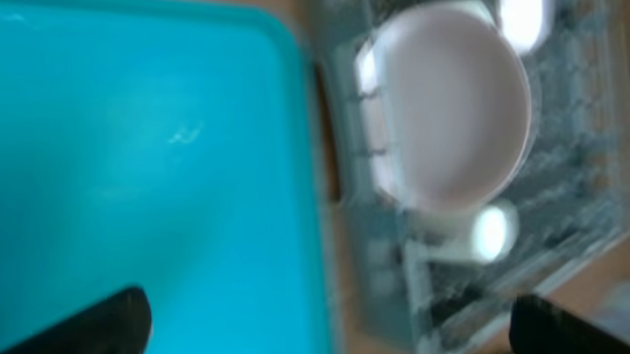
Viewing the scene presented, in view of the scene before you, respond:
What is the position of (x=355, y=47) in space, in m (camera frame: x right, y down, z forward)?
(0.038, -0.120, 0.348)

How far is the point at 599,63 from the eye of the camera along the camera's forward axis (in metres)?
0.583

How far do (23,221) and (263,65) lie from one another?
23.2 centimetres

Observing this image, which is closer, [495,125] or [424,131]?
[495,125]

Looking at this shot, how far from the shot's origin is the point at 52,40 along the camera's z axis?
0.941 feet

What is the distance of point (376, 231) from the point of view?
378 millimetres

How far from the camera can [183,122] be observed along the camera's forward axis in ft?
1.096

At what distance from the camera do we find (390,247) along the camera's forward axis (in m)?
0.367

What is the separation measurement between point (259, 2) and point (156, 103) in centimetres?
14.4

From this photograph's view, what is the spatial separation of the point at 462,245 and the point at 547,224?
26.5 cm

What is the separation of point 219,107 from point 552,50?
508 millimetres

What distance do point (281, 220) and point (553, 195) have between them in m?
0.443

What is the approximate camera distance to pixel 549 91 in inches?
21.91

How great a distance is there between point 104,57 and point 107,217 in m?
0.126

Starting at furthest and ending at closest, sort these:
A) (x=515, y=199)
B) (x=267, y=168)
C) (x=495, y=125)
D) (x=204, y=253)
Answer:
(x=515, y=199) > (x=267, y=168) > (x=204, y=253) > (x=495, y=125)

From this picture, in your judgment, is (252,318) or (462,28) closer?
(462,28)

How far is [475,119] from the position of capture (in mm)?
333

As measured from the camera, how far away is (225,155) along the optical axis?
0.353 metres

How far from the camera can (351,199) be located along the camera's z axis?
0.400 metres

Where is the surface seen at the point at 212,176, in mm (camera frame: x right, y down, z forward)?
(-92, -1, 347)

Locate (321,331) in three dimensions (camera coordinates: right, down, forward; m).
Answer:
(0.008, 0.164, 0.404)

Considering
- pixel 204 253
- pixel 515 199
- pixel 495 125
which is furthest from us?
pixel 515 199

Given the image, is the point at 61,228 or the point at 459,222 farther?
the point at 459,222
